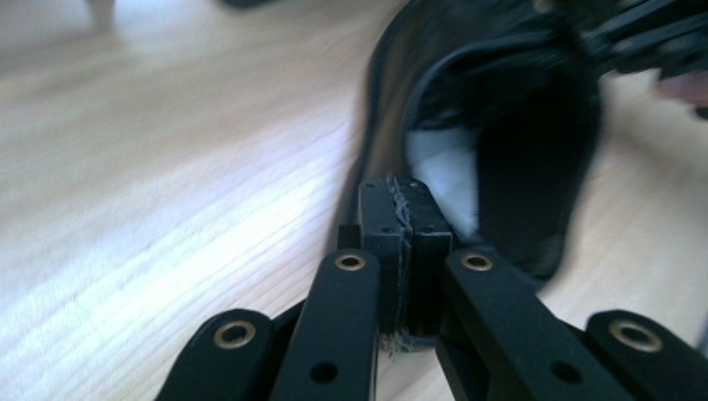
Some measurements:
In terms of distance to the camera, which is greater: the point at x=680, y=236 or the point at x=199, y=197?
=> point at x=680, y=236
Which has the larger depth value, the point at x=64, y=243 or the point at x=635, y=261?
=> point at x=635, y=261
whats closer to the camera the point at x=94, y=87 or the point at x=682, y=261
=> point at x=94, y=87
